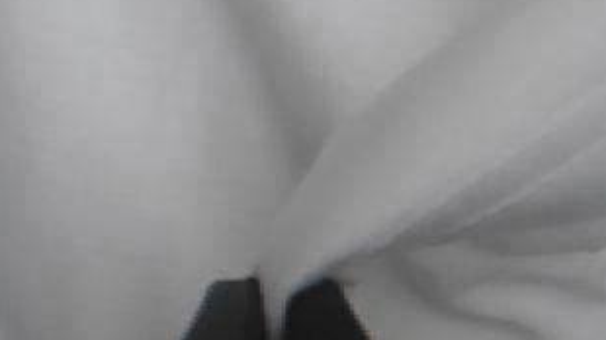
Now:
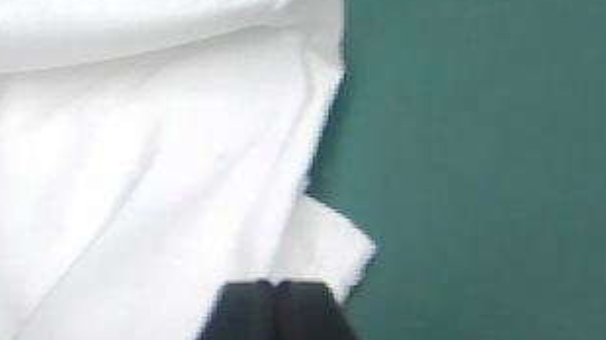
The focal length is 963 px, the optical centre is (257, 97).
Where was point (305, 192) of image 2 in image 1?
out of view
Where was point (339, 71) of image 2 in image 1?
out of view
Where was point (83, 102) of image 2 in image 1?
out of view
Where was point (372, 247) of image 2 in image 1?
out of view
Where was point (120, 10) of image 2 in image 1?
out of view
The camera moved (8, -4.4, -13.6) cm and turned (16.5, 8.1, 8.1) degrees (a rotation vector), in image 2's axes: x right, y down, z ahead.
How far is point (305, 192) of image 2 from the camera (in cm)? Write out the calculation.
Match in image 1: out of view, so can't triangulate
Estimated depth ≈ 30.4 cm
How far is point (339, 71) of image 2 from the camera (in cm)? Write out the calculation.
Match in image 1: out of view, so can't triangulate
Estimated depth ≈ 31.5 cm
